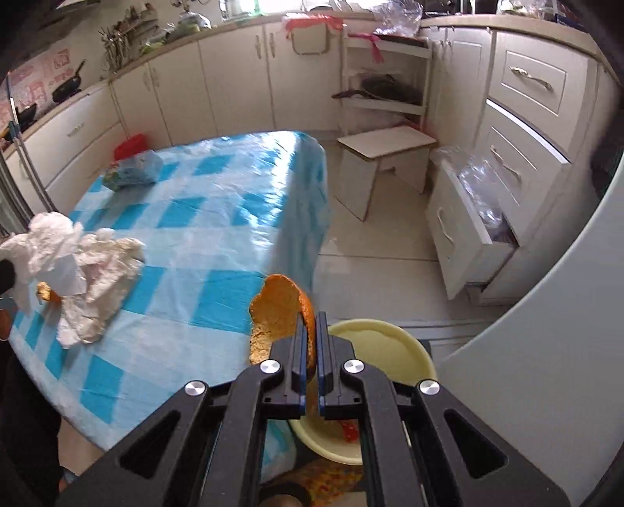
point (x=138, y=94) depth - 0.930 meters
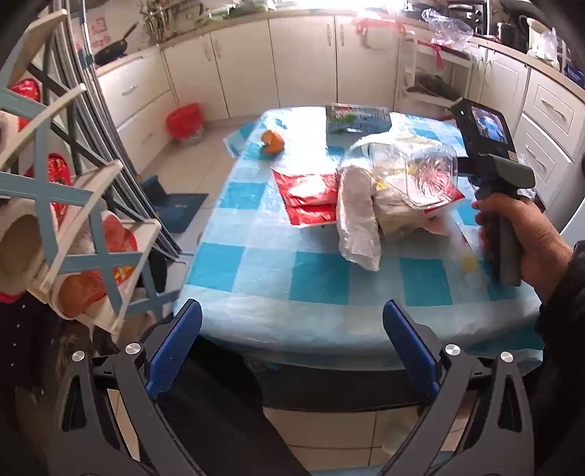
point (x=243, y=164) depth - 0.347 meters
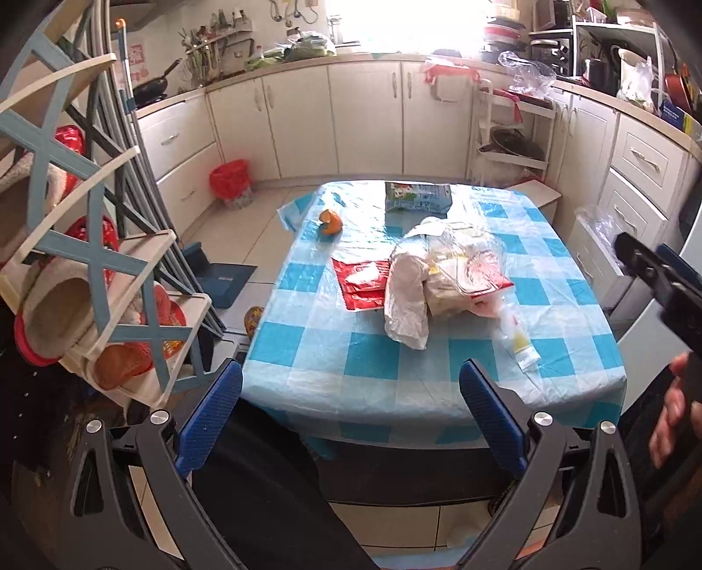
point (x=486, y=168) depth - 1.113 meters
